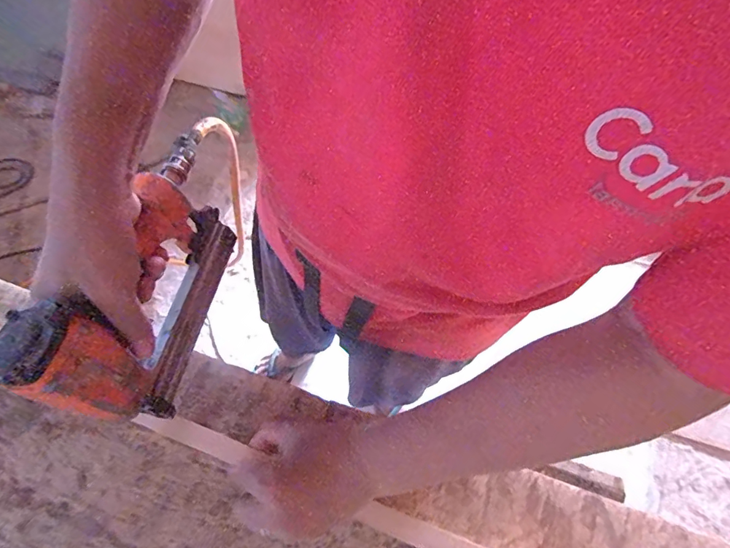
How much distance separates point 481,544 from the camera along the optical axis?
423 millimetres

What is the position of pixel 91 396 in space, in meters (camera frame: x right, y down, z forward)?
(-0.199, 0.089, 0.319)

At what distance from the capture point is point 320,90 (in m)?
0.402

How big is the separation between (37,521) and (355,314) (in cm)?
35.9

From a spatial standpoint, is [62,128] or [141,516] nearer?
[62,128]

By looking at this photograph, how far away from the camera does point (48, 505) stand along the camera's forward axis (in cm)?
41.7

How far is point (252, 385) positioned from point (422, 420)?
0.201m

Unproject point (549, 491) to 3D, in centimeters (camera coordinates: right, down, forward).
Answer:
(18.1, 21.4, 44.9)

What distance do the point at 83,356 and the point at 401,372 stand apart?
436 millimetres

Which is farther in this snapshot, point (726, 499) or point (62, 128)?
point (726, 499)

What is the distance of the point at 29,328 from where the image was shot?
11.56 inches

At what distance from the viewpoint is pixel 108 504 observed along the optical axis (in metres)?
0.421

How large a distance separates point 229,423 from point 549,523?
0.330 meters

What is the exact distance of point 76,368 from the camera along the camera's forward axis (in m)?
0.301

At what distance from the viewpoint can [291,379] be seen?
1.275 metres

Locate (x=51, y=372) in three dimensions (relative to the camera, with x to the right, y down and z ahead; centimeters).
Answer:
(-20.4, 6.4, 28.4)

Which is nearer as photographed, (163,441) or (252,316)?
(163,441)

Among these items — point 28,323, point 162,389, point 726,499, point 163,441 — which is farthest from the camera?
point 726,499

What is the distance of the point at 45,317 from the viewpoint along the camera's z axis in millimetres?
298

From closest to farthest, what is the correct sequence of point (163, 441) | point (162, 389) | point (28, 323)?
1. point (28, 323)
2. point (162, 389)
3. point (163, 441)

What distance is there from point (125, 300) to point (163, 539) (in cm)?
23.9

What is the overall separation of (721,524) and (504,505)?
108.5 centimetres

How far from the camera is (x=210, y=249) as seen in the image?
46.4 cm
